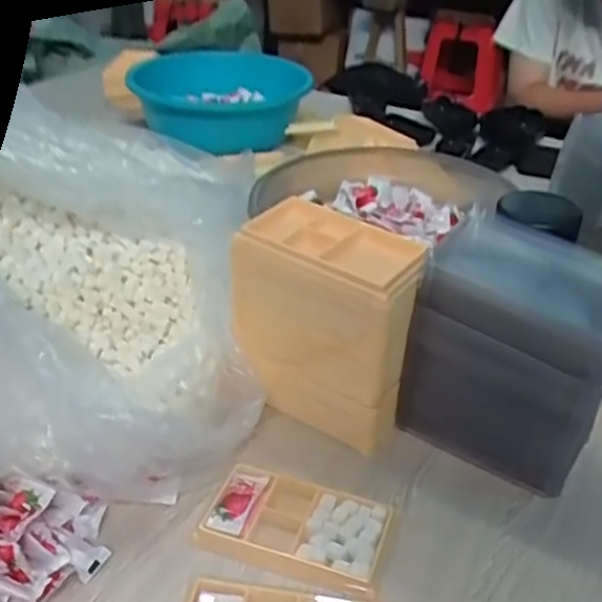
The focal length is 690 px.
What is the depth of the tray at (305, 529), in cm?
49.0
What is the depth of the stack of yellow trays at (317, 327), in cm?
56.0
